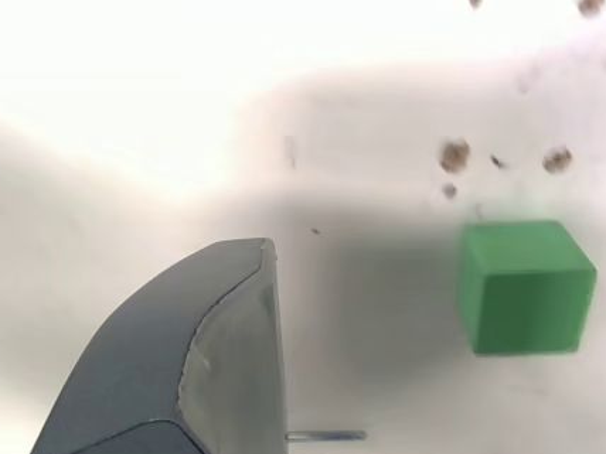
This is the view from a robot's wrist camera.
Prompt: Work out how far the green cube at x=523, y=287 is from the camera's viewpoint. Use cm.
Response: About 20.7cm

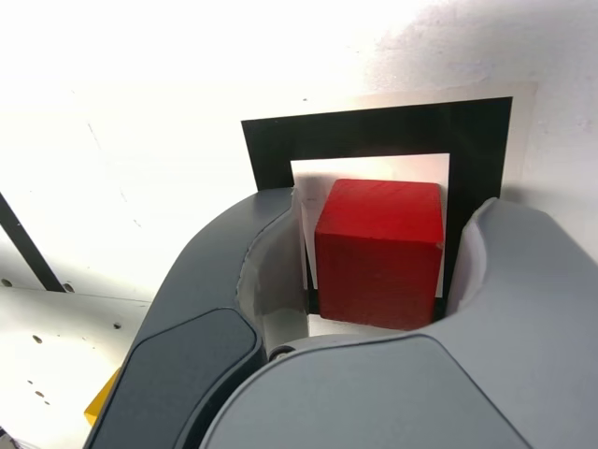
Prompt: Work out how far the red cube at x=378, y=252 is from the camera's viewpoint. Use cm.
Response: About 11.5cm

